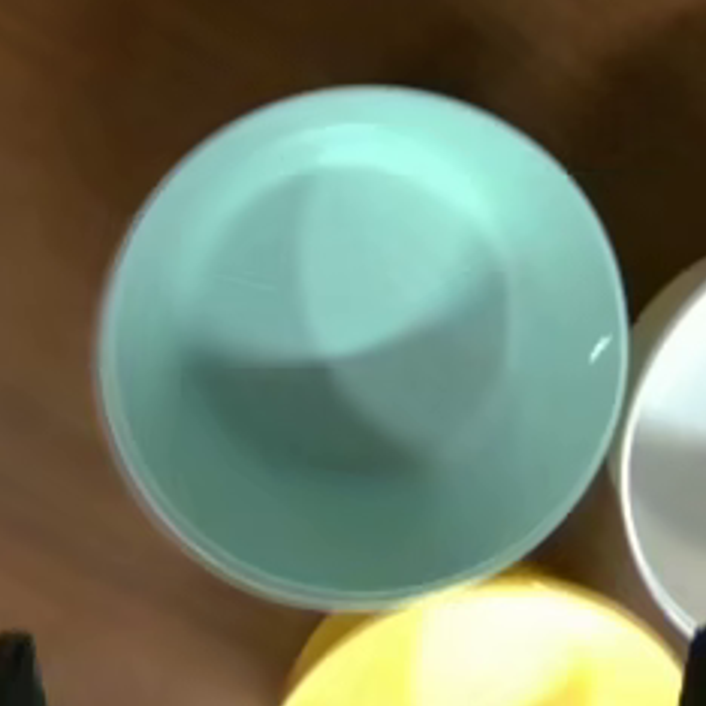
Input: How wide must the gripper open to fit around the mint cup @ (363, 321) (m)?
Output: 0.122 m
